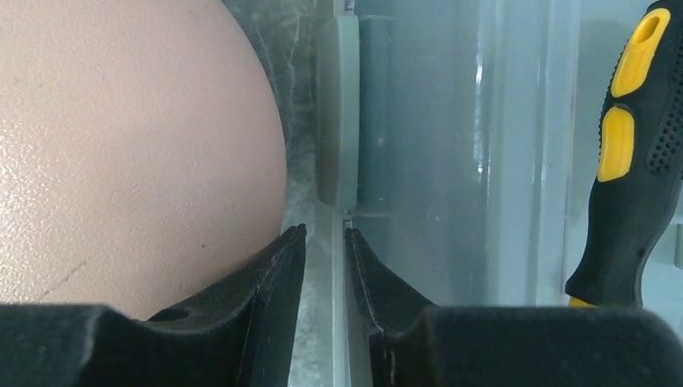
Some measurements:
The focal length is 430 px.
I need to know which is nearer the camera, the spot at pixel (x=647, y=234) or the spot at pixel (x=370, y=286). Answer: The spot at pixel (x=370, y=286)
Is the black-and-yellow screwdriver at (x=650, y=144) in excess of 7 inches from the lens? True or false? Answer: False
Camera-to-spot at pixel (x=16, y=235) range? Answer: 4.0 inches
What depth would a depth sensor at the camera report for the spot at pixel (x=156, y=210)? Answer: 4.5 inches
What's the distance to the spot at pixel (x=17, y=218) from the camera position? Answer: 4.0 inches
